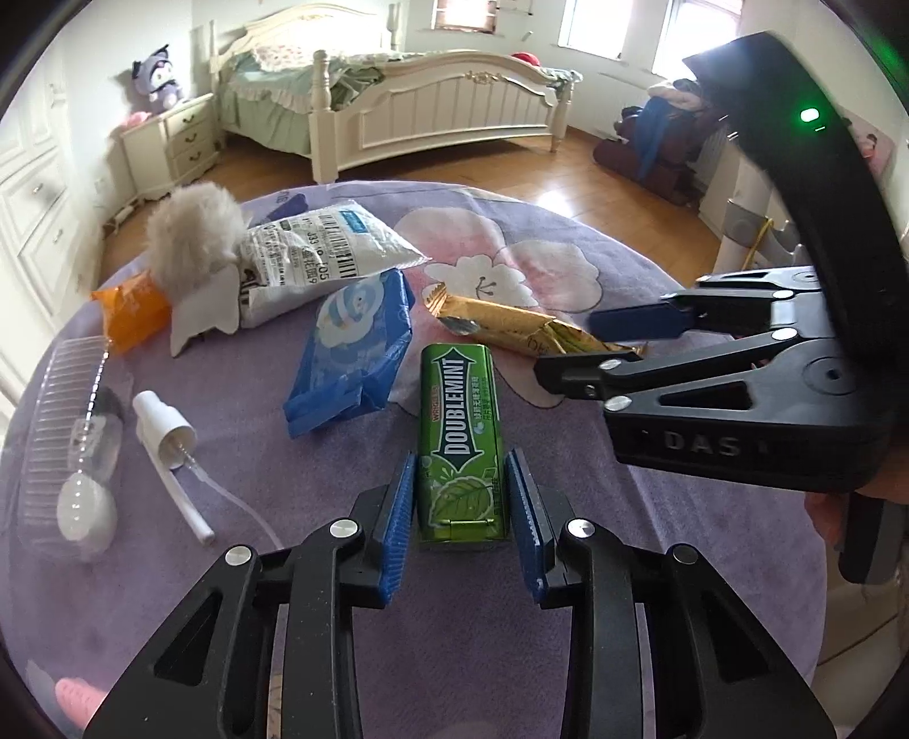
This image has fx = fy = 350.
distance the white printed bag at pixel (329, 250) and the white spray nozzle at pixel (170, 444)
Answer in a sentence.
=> A straight line from the white printed bag at pixel (329, 250) to the white spray nozzle at pixel (170, 444) would be 12.2 cm long.
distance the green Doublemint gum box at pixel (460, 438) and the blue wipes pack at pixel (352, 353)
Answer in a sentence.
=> A straight line from the green Doublemint gum box at pixel (460, 438) to the blue wipes pack at pixel (352, 353) would be 5.8 cm long.
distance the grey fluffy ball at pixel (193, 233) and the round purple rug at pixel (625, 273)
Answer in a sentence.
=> A straight line from the grey fluffy ball at pixel (193, 233) to the round purple rug at pixel (625, 273) would be 25.7 cm long.
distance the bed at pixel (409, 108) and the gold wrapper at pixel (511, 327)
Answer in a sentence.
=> A straight line from the bed at pixel (409, 108) to the gold wrapper at pixel (511, 327) would be 156.8 cm long.
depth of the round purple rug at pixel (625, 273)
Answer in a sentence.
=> The camera sees the round purple rug at pixel (625, 273) at a depth of 20.7 cm.
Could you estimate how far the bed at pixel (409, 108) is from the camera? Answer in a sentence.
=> The bed at pixel (409, 108) has a depth from the camera of 119.3 cm.
